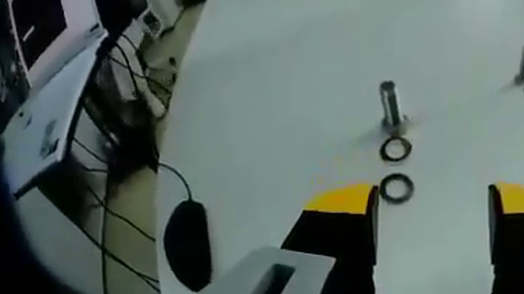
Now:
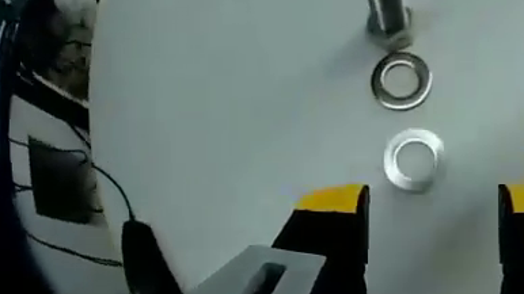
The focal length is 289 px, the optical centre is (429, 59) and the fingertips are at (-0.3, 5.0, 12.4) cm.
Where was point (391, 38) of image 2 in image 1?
[393, 128]
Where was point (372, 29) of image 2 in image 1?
[385, 123]
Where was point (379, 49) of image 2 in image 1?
[386, 134]
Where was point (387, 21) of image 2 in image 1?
[392, 119]
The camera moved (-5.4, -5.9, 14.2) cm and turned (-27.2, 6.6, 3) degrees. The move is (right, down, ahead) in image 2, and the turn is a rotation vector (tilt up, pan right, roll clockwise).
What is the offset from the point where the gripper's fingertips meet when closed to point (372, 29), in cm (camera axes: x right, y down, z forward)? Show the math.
In image 1: (385, 123)
Lens distortion: too large to triangulate
Depth by eye ≈ 17.6 cm
Right of the camera = (x - centre x) * depth / focal length = (372 - 429) * 17.6 / 289 = -3.5 cm
Down from the camera = (y - centre y) * depth / focal length = (29 - 59) * 17.6 / 289 = -1.8 cm
From the fingertips = (right, down, depth) - fingertips = (-3.5, -1.8, 17.6) - (-0.3, 5.0, 12.4) = (-3.2, -6.8, 5.2) cm
Between the fingers? no
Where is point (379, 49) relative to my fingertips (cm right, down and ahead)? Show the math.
In image 1: (386, 134)
Lens distortion: too large to triangulate
Depth by eye ≈ 18.2 cm
Right of the camera = (x - centre x) * depth / focal length = (379 - 429) * 18.2 / 289 = -3.1 cm
Down from the camera = (y - centre y) * depth / focal length = (49 - 59) * 18.2 / 289 = -0.6 cm
From the fingertips = (right, down, depth) - fingertips = (-3.1, -0.6, 18.2) - (-0.3, 5.0, 12.4) = (-2.8, -5.6, 5.8) cm
Between the fingers? no
